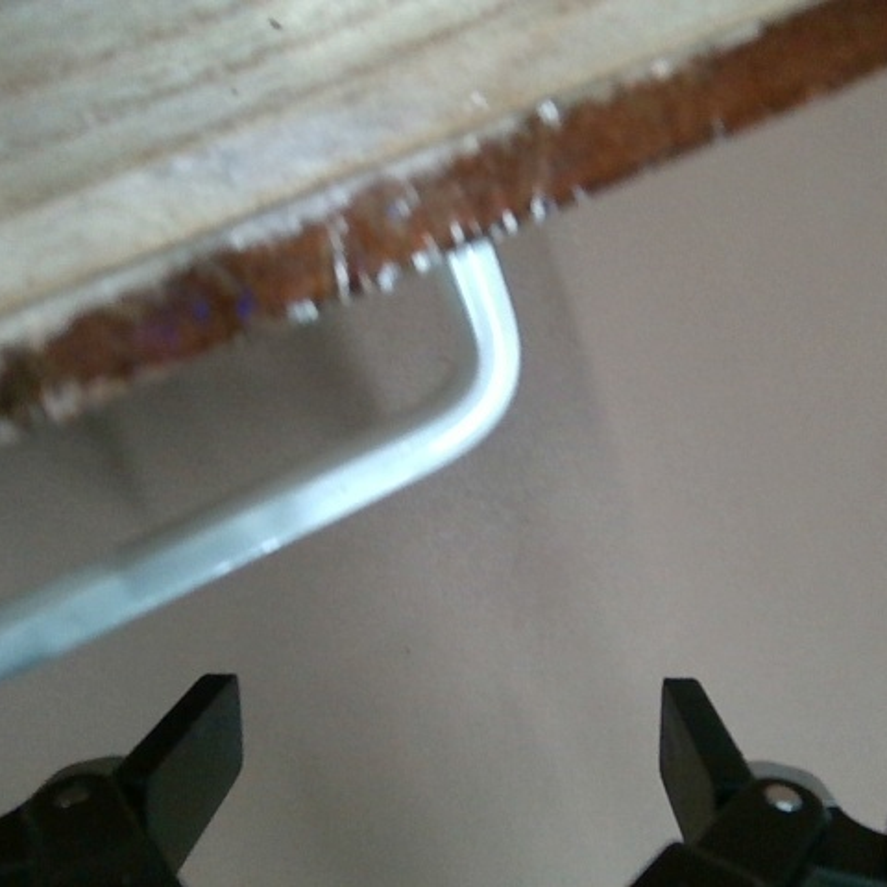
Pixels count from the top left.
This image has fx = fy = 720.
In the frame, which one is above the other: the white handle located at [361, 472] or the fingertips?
The white handle located at [361, 472].

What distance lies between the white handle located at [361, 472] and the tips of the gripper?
6 centimeters.

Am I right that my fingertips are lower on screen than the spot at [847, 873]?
No.

